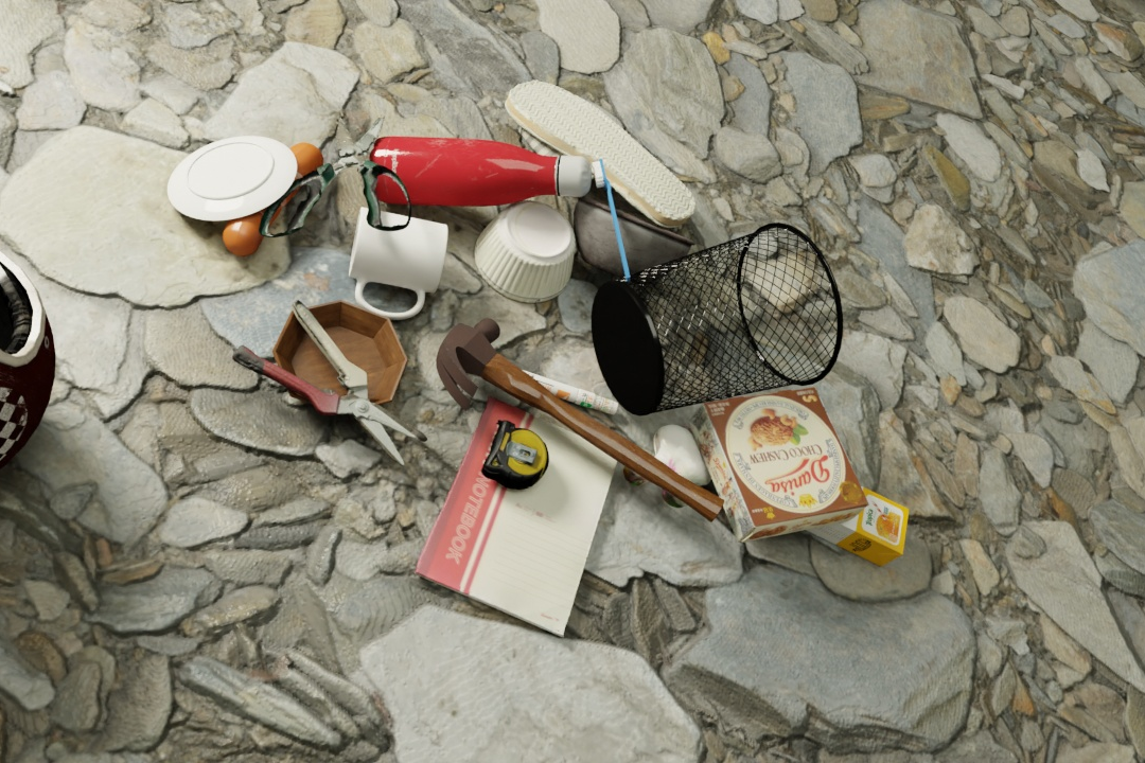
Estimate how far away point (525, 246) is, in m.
1.057
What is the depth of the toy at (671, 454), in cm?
102.8
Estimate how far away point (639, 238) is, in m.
1.073
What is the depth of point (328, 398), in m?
0.920
